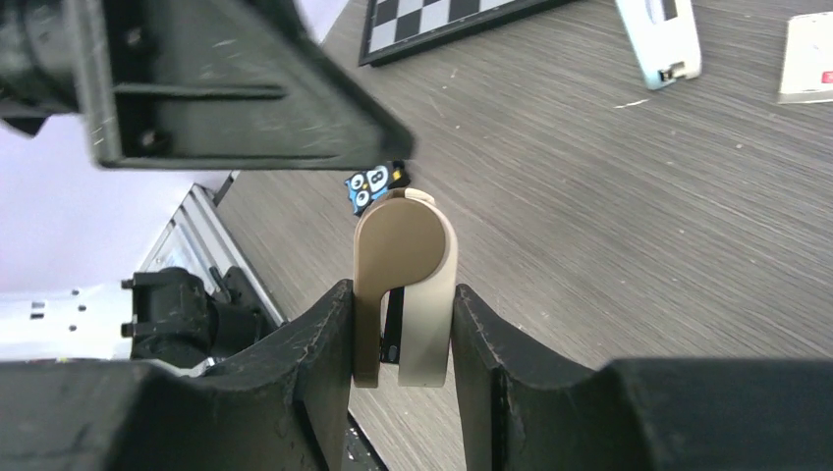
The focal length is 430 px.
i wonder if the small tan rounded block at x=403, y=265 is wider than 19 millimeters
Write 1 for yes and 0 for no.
1

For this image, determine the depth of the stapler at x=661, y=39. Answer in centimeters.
Estimated at 31.4 centimeters.

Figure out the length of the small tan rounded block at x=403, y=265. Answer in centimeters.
I'd guess 6.1 centimeters.

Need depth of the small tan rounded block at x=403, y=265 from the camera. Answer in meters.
Roughly 0.123 meters.

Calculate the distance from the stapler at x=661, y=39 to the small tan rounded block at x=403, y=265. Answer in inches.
It's about 12.3 inches.

